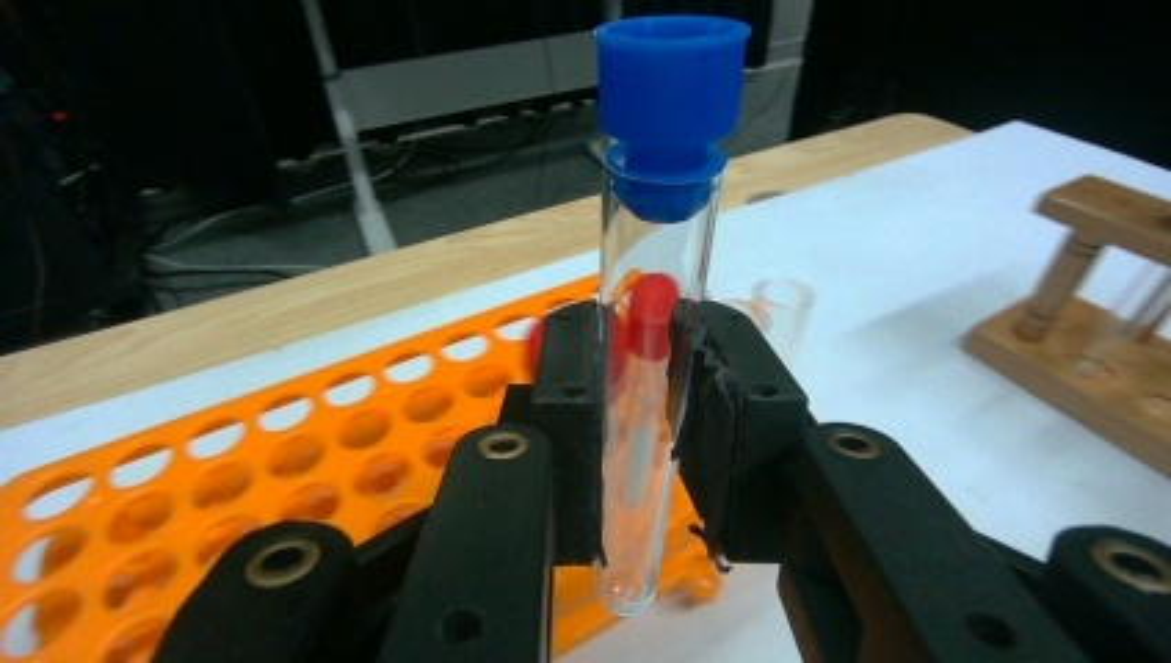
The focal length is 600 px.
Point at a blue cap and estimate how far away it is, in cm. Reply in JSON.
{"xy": [669, 56], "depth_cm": 5.5}
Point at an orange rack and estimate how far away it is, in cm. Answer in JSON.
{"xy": [324, 448], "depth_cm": 19.8}
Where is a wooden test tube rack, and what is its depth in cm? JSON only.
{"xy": [1039, 341], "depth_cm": 27.6}
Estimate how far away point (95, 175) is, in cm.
137.0
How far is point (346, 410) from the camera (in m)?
0.210
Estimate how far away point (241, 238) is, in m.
1.610
